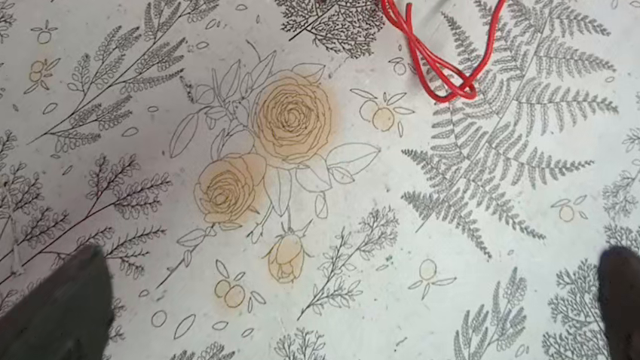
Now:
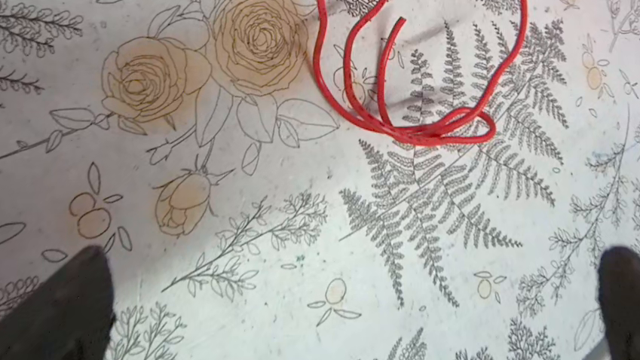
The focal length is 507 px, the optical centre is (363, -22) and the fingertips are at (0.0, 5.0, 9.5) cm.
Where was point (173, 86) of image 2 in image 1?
[245, 185]
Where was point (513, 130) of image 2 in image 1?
[548, 68]
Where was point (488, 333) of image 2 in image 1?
[584, 247]
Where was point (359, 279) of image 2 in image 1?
[444, 253]
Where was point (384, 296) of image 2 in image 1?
[472, 256]
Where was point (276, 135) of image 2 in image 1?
[333, 181]
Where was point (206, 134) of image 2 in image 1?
[282, 205]
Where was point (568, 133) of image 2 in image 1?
[612, 38]
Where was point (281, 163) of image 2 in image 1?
[345, 198]
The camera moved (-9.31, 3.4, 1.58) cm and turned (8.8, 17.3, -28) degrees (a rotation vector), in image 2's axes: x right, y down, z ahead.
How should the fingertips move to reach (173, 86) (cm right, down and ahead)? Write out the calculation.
In image 1: (245, 185)
Lens distortion: small
With the camera's turn undone = (245, 185) rotated by (-8.8, -17.3, 28) degrees = (-79, 179)
Disparity in x = -79 − 173 = -252 px
Pixels from centre = -79 − 363 = -442 px
Depth = (focal length × move right − pixels from centre × move ahead) / disparity = (507 × (-9.31) − (-442) × 1.58) / (-252) = (-4720.17 − (-698.36)) / (-252) = -4021.81 / (-252) = 16.0 cm
Right of the camera ≈ -6.0 cm
Down from the camera ≈ 3.2 cm
From the fingertips = (right, down, depth) − fingertips = (-6.0, 3.2, 16.0) − (0.0, 5.0, 9.5) = (-6.0, -1.8, 6.5) cm
Between the fingers? no
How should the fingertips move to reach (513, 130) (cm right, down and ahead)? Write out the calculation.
In image 1: (548, 68)
Lens distortion: small
With the camera's turn undone = (548, 68) rotated by (-8.8, -17.3, 28) degrees = (316, 184)
Disparity in x = 316 − 513 = -197 px
Pixels from centre = 316 − 363 = -47 px
Depth = (focal length × move right − pixels from centre × move ahead) / disparity = (507 × (-9.31) − (-47) × 1.58) / (-197) = (-4720.17 − (-74.26)) / (-197) = -4645.91 / (-197) = 23.6 cm
Right of the camera ≈ 7.0 cm
Down from the camera ≈ 6.6 cm
From the fingertips = (right, down, depth) − fingertips = (7.0, 6.6, 23.6) − (0.0, 5.0, 9.5) = (7.0, 1.6, 14.1) cm
Between the fingers? no
